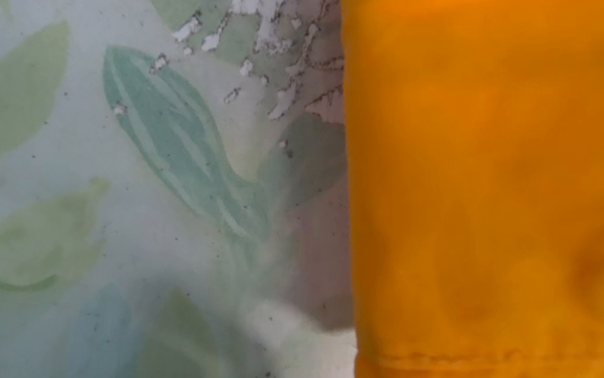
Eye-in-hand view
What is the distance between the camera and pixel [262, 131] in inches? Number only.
4.0

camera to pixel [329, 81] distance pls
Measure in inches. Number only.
4.2

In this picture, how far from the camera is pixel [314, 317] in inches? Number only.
4.1

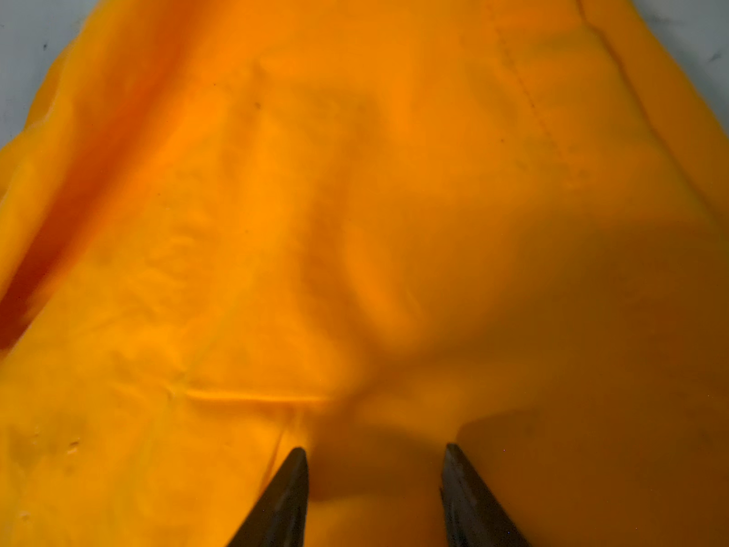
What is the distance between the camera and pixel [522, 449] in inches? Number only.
3.2

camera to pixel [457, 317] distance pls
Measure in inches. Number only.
3.6

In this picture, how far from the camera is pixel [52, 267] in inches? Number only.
5.7

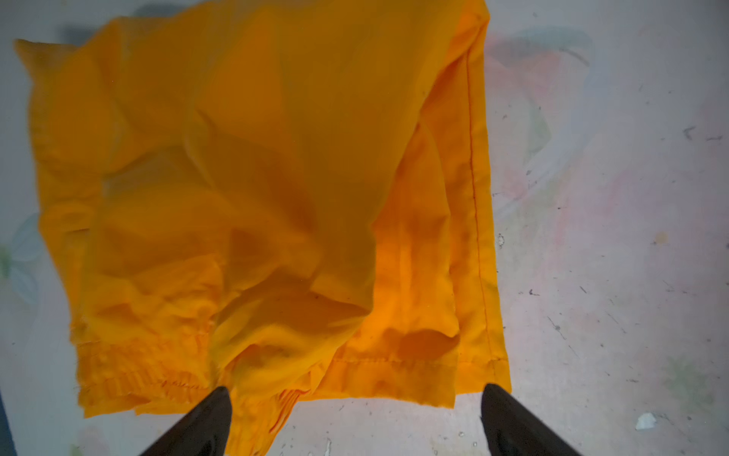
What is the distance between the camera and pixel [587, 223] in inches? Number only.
6.1

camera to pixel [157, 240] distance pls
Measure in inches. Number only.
6.5

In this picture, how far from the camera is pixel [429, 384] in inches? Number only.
6.4

